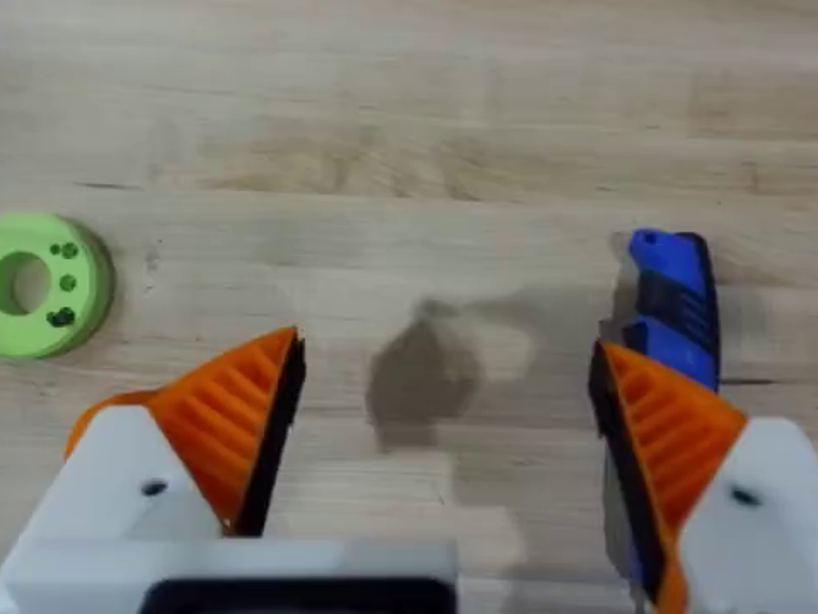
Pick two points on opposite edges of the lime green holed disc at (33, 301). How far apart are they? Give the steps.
Real size: about 8.5 cm
Endpoints: (33, 214), (33, 357)
Size in the image = 357 - 214 = 143 px
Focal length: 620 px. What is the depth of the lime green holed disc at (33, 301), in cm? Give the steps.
Depth = focal length * real size / size in the image = 620 * 8.5 / 143 = 36.9 cm
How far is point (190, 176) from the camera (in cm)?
39.3
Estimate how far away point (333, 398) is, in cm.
38.3
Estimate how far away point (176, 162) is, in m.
0.39
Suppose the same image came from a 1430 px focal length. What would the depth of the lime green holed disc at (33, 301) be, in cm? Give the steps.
Depth = focal length * real size / size in the image = 1430 * 8.5 / 143 = 85.0 cm
